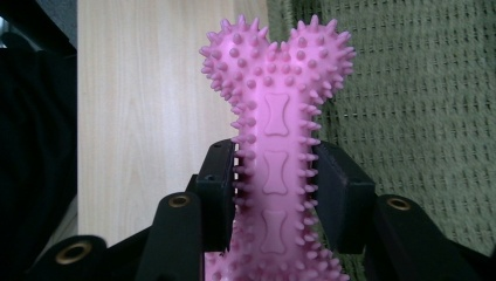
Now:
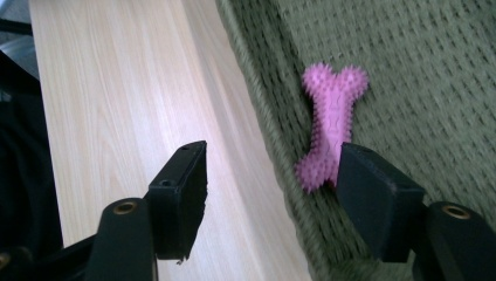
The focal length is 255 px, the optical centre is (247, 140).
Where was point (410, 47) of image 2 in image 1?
[437, 123]
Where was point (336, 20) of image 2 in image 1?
[378, 77]
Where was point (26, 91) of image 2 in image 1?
[47, 42]
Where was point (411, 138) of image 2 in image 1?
hidden
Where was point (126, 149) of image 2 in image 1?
[153, 148]
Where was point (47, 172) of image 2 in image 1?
[65, 142]
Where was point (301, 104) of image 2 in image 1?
hidden
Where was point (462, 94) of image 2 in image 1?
[471, 180]
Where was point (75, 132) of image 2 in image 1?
[105, 118]
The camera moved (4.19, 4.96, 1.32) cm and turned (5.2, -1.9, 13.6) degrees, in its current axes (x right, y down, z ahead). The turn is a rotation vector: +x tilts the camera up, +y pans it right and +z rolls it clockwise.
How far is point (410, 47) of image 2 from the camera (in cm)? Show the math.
Match in image 1: (437, 123)
Lens distortion: small
Without the rotation = (437, 123) rotated by (-5.2, 1.9, -13.6) degrees = (442, 100)
Disparity in y = 100 − 47 = 53 px
Pixels from centre = 100 − 140 = -40 px
Depth = (focal length × move down − pixels from centre × move ahead) / disparity = (255 × 4.96 − (-40) × 1.32) / 53 = (1264.8 − (-52.8)) / 53 = 1317.6 / 53 = 24.9 cm
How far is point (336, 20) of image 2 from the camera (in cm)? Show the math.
Match in image 1: (378, 77)
Lens distortion: small
Without the rotation = (378, 77) rotated by (-5.2, 1.9, -13.6) degrees = (370, 70)
Disparity in y = 70 − 20 = 50 px
Pixels from centre = 70 − 140 = -70 px
Depth = (focal length × move down − pixels from centre × move ahead) / disparity = (255 × 4.96 − (-70) × 1.32) / 50 = (1264.8 − (-92.4)) / 50 = 1357.2 / 50 = 27.1 cm
